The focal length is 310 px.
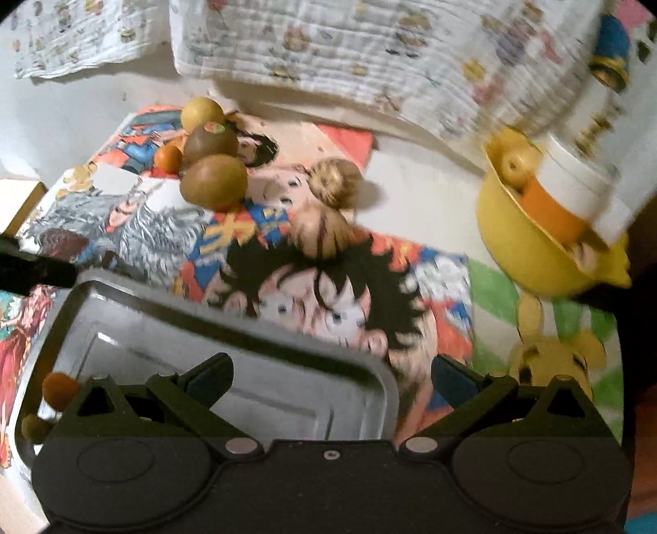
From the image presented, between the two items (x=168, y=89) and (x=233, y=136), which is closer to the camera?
(x=233, y=136)

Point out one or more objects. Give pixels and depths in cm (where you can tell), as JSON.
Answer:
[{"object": "patterned quilted cloth", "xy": [370, 54], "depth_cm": 26.1}, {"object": "metal tray", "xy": [230, 333], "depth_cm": 22.2}, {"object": "small brown fruit", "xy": [35, 425]}, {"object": "yellow bowl", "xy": [530, 247], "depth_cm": 23.7}]

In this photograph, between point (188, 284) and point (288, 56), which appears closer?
point (188, 284)

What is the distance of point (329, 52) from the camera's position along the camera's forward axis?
267mm

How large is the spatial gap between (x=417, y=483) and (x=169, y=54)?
1.661 ft

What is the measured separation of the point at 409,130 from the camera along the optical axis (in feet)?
1.141

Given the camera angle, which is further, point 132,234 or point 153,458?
point 132,234

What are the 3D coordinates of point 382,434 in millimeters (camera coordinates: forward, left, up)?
(195, -35, -106)

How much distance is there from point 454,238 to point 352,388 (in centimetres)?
20.4

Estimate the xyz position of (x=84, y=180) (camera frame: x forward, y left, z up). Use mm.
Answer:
(275, 311, 129)

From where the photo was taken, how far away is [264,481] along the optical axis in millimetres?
45

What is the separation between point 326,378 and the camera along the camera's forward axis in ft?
0.734

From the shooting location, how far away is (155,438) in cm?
5.1

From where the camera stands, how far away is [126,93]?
0.355 m

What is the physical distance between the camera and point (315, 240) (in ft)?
0.820

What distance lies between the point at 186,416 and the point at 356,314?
7.86 inches

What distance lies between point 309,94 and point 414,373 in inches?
12.85

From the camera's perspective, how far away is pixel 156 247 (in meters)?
0.258
